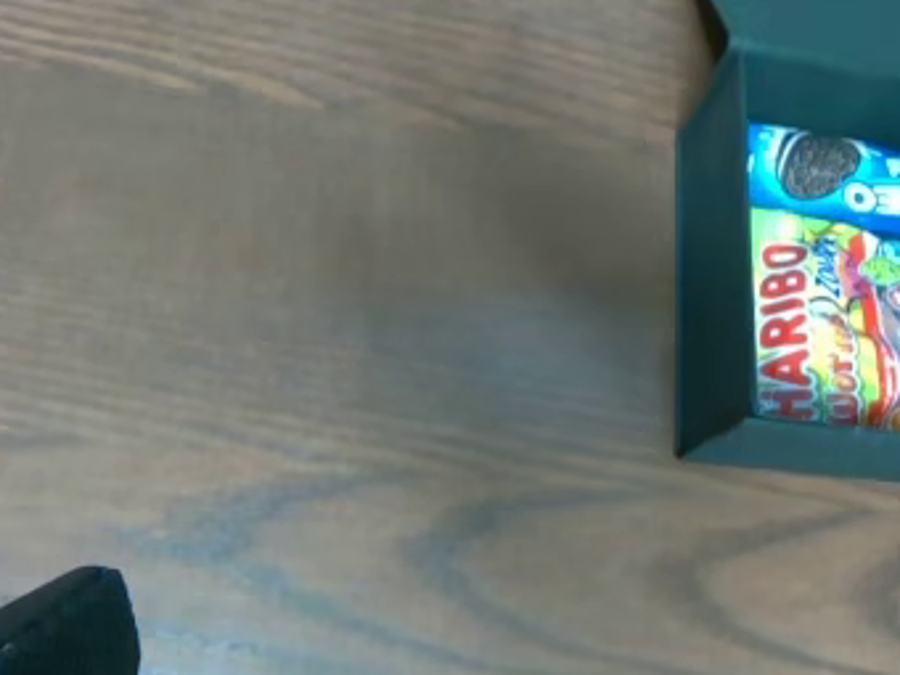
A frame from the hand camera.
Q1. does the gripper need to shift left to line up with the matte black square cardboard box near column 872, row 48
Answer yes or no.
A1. No

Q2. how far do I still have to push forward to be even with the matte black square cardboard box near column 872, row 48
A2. 0.365 metres

